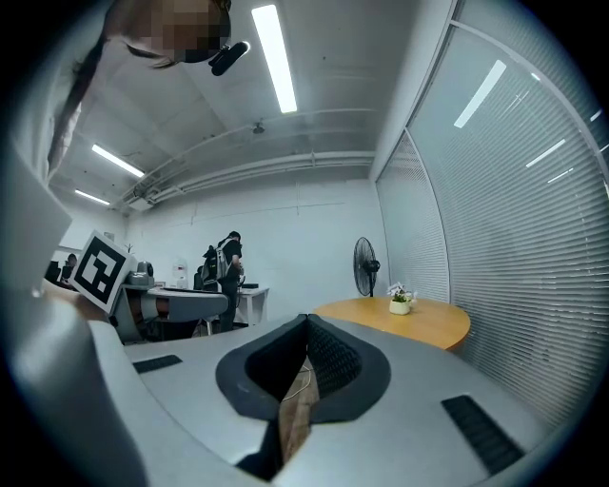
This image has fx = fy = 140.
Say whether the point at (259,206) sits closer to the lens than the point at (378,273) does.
nope

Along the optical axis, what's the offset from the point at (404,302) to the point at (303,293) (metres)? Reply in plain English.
In this image, the point at (303,293) is behind the point at (404,302) by roughly 1.50m.

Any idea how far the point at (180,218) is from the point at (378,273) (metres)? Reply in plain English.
The direct distance between the point at (180,218) and the point at (378,273) works out to 4.41m.

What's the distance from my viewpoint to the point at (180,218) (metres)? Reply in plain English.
Looking through the camera, the point at (180,218) is about 2.83m away.

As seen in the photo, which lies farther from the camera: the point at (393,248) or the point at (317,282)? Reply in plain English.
Checking the point at (393,248) against the point at (317,282), the farther from the camera turns out to be the point at (317,282).

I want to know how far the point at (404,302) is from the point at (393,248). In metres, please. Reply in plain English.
The estimated distance from the point at (393,248) to the point at (404,302) is 1.20m.

